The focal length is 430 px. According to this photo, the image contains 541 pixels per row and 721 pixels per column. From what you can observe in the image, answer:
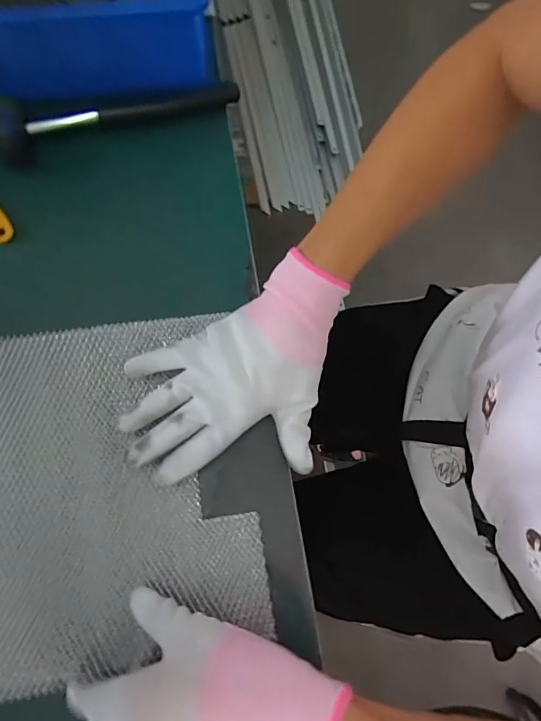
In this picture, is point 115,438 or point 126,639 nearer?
point 126,639

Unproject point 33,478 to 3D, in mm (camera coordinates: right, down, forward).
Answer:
(-178, 90, 327)

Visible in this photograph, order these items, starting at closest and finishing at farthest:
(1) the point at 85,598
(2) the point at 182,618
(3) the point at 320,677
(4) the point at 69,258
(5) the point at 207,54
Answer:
(3) the point at 320,677, (2) the point at 182,618, (1) the point at 85,598, (5) the point at 207,54, (4) the point at 69,258

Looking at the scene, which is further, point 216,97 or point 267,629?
point 216,97

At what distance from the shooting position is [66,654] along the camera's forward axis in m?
0.277

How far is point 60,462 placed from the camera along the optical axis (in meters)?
0.330

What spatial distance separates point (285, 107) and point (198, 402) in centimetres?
50.6

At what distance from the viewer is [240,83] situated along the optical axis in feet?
2.132

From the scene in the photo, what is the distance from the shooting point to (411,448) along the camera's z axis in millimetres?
437

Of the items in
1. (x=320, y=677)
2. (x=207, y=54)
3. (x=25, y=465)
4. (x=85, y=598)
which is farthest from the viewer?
(x=207, y=54)

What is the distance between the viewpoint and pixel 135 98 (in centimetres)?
41.1

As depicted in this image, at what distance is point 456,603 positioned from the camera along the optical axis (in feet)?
1.487

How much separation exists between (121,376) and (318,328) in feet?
0.529

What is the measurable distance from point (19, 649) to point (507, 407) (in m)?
0.354

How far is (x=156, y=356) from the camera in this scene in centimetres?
33.8

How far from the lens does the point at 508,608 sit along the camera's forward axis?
377 mm

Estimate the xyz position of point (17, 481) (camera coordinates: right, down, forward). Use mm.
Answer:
(-190, 92, 326)

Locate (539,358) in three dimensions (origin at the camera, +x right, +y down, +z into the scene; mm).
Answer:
(152, 0, 240)

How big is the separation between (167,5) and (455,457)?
1.481 ft

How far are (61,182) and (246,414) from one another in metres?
0.310

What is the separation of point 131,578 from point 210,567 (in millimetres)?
56

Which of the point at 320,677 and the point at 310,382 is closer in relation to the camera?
the point at 320,677

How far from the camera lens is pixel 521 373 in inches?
10.19
